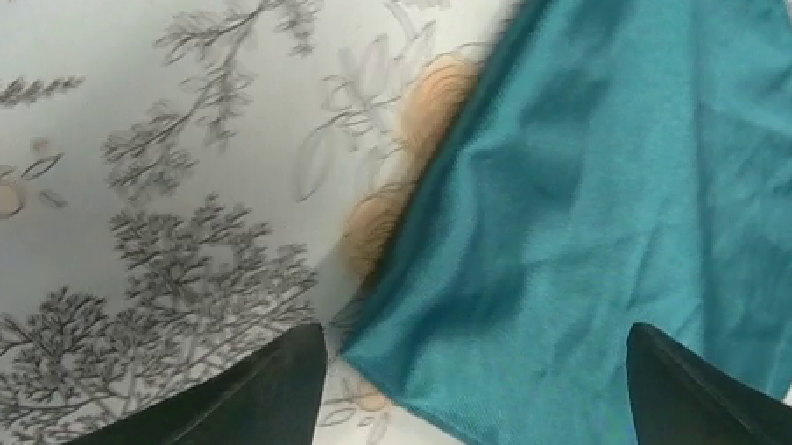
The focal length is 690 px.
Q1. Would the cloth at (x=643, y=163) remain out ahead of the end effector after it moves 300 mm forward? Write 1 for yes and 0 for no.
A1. 0

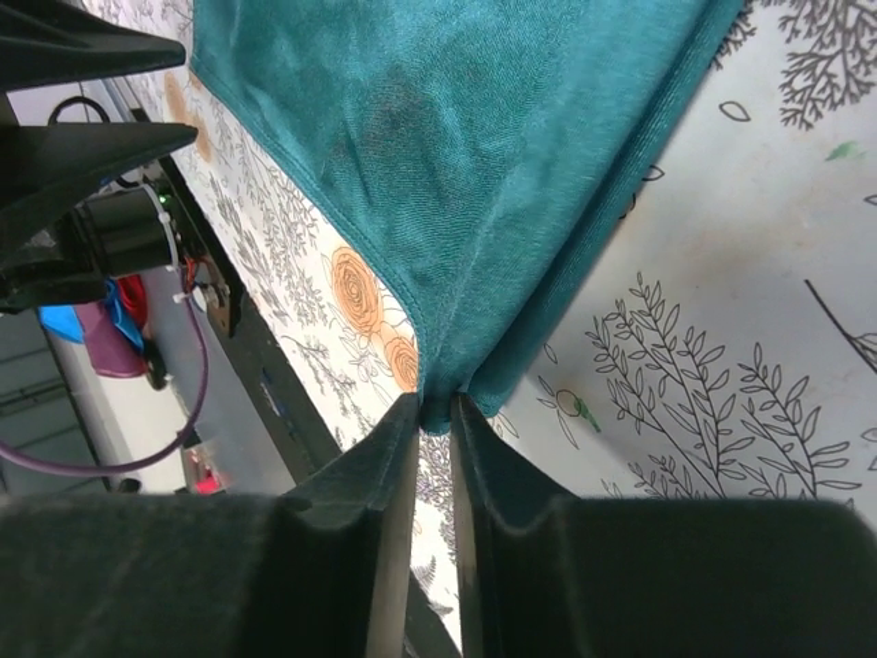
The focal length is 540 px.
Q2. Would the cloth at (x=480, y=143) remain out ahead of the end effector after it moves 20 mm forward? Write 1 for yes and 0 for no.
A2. 1

